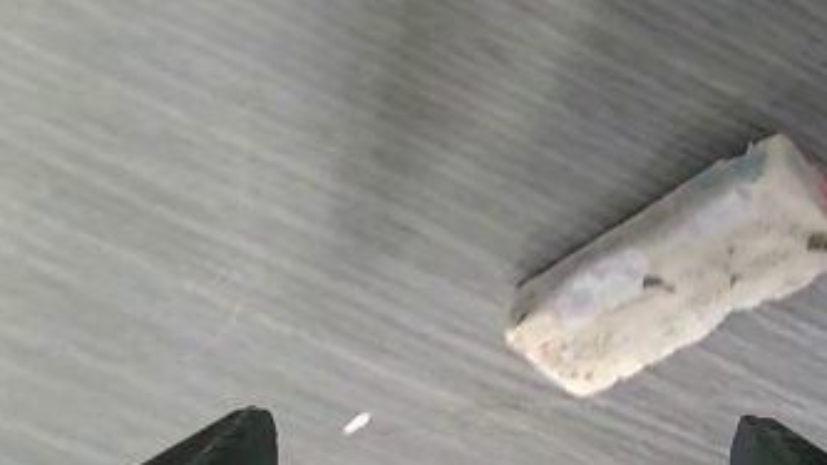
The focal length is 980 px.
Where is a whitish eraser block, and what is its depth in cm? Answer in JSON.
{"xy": [753, 227], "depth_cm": 13.6}
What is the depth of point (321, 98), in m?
0.146
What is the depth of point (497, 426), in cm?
19.7
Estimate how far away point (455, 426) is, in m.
0.199
